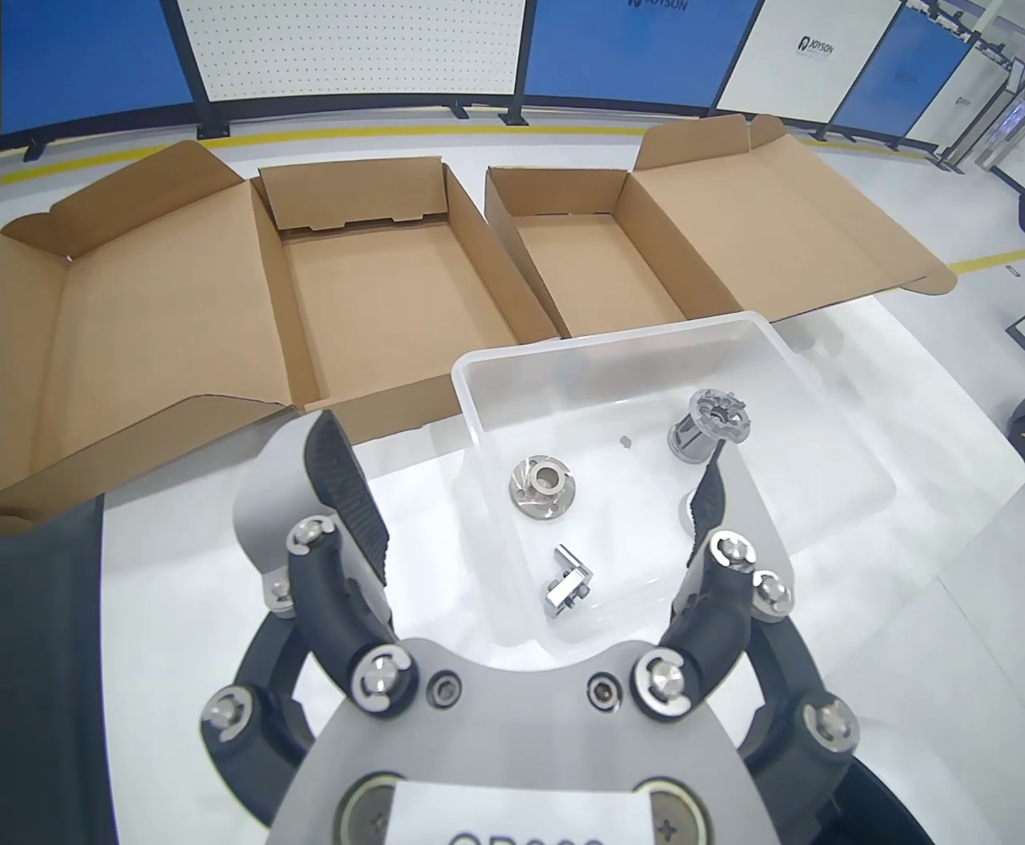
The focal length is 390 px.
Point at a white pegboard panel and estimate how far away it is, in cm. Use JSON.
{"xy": [351, 47], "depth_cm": 140.8}
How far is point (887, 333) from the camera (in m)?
0.54
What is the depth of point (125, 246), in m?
0.36
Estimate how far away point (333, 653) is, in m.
0.07
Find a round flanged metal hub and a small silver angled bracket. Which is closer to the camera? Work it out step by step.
Round flanged metal hub: pixel (545, 486), depth ≈ 32.8 cm
Small silver angled bracket: pixel (566, 582), depth ≈ 28.0 cm
Compare the depths: 28.0 < 32.8
Closer to the camera: small silver angled bracket
